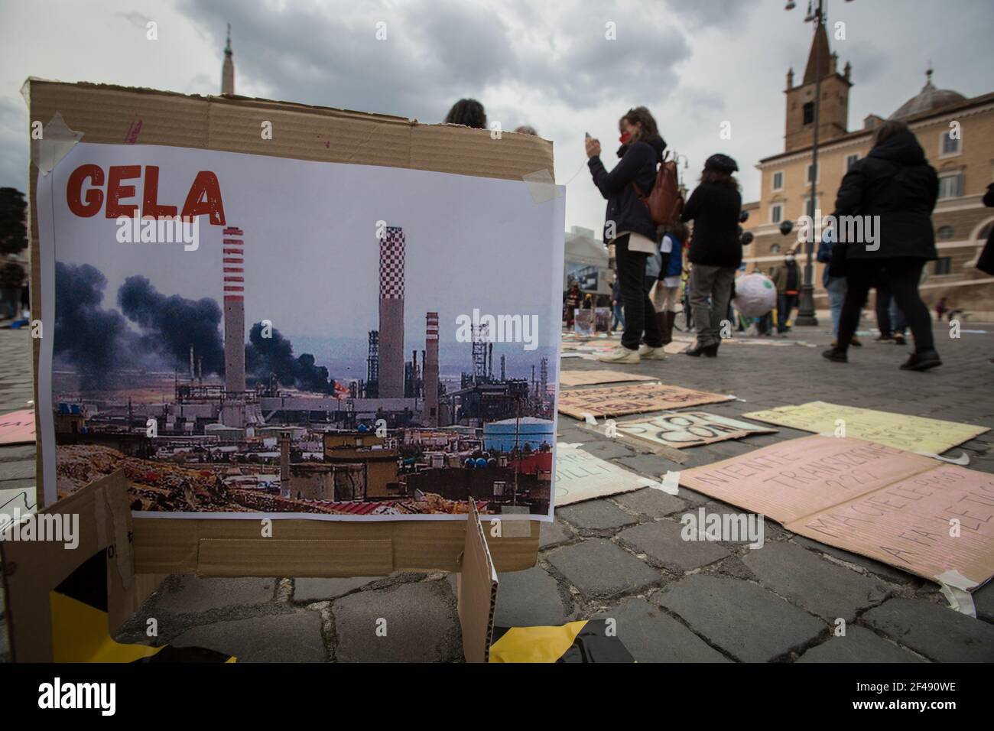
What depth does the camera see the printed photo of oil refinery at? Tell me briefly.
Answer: Somewhere near 0.503 m.
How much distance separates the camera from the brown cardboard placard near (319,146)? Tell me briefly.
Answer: 0.495 m, roughly.
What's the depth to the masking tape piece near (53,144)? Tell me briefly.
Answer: 0.474 m or so.
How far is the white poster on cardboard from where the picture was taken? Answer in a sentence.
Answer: That's 0.500 m.
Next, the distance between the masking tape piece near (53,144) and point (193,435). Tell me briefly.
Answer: Roughly 0.246 m.
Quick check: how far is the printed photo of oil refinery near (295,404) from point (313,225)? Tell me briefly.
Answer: Around 0.145 m, point to point.
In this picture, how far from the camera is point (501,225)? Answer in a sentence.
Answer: I'd estimate 0.517 m.
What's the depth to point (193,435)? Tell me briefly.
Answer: Looks like 0.496 m.
